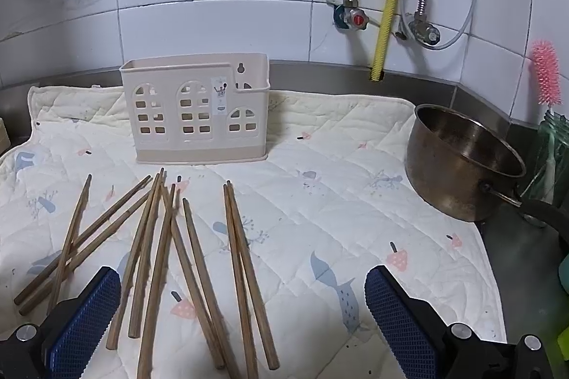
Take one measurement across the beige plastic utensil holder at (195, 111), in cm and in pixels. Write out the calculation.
Physical size: about 18.6 cm
Edge pixels: (128, 112), (266, 105)
Apparent size = sqrt((266 - 128)^2 + (112 - 105)^2) = 138 px
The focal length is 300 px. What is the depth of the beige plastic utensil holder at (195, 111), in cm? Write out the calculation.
Depth = focal length * physical size / apparent size = 300 * 18.6 / 138 = 40.4 cm
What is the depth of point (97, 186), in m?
0.38
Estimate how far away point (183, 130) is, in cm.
39.5
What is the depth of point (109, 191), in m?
0.37
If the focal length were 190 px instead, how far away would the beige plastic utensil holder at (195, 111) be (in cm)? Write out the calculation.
Depth = focal length * physical size / apparent size = 190 * 18.6 / 138 = 25.6 cm
